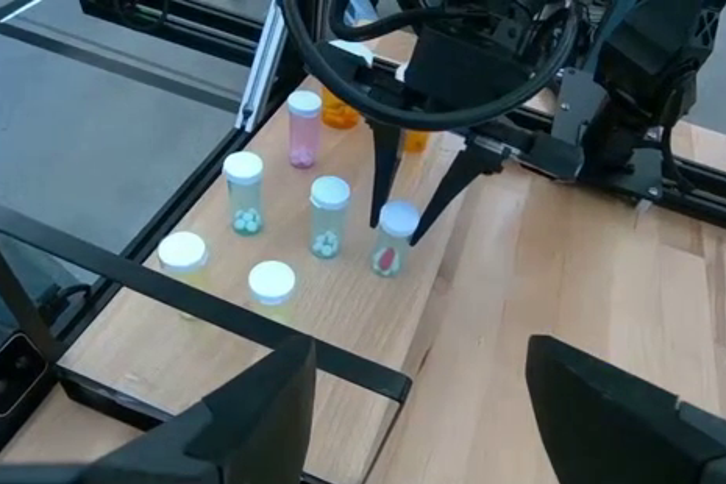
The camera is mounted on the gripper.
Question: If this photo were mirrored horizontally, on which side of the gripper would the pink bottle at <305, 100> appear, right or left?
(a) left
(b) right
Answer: (b)

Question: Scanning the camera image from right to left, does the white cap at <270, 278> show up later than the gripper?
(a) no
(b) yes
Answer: (b)

